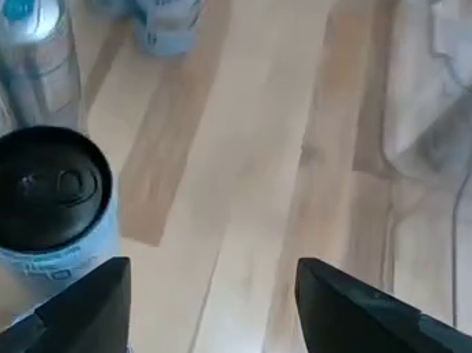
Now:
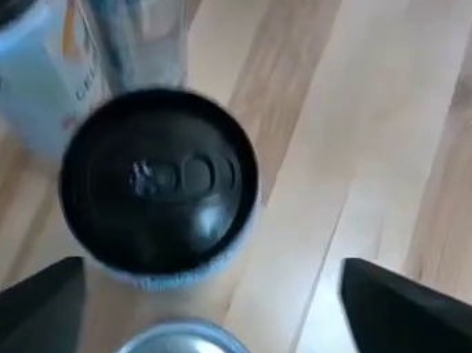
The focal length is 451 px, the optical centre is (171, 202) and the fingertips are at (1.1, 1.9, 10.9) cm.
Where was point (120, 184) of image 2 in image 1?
[13, 190]
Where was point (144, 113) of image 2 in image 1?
[33, 145]
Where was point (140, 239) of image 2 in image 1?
[27, 230]
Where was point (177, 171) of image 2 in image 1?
[54, 181]
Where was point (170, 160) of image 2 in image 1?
[50, 174]
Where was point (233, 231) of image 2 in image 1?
[94, 221]
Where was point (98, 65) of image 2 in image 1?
[7, 127]
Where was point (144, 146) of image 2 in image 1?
[31, 166]
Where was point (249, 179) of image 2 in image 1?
[105, 188]
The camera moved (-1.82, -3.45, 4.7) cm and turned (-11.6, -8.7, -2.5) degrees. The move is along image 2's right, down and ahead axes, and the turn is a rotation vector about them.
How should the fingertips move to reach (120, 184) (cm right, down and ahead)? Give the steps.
Same point in image 1: (13, 190)
Lens distortion: small
Corrected for the turn = (13, 190) rotated by (11.6, 8.7, 2.5) degrees = (86, 94)
Parallax in y = 94 - 184 = -90 px
Pixels from centre = 94 - 202 = -108 px
Depth = (focal length * move down - pixels from centre * move ahead) / parallax = (451 * (-3.45) - (-108) * 4.7) / (-90) = (-1555.95 - (-507.6)) / (-90) = -1048.35 / (-90) = 11.6 cm
Right of the camera = (x - centre x) * depth / focal length = (120 - 171) * 11.6 / 451 = -1.3 cm
Down from the camera = (y - centre y) * depth / focal length = (184 - 202) * 11.6 / 451 = -0.5 cm
From the fingertips = (right, down, depth) - fingertips = (-1.3, -0.5, 11.6) - (1.1, 1.9, 10.9) = (-2.4, -2.4, 0.7) cm
Is that point where the fingertips would close? no
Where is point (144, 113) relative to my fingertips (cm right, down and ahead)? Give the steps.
Same point in image 1: (33, 145)
Lens distortion: small
Corrected for the turn = (33, 145) rotated by (11.6, 8.7, 2.5) degrees = (105, 47)
Parallax in y = 47 - 113 = -66 px
Pixels from centre = 47 - 202 = -155 px
Depth = (focal length * move down - pixels from centre * move ahead) / parallax = (451 * (-3.45) - (-155) * 4.7) / (-66) = (-1555.95 - (-728.5)) / (-66) = -827.45 / (-66) = 12.5 cm
Right of the camera = (x - centre x) * depth / focal length = (144 - 171) * 12.5 / 451 = -0.7 cm
Down from the camera = (y - centre y) * depth / focal length = (113 - 202) * 12.5 / 451 = -2.5 cm
From the fingertips = (right, down, depth) - fingertips = (-0.7, -2.5, 12.5) - (1.1, 1.9, 10.9) = (-1.8, -4.4, 1.6) cm
Is that point where the fingertips would close? no
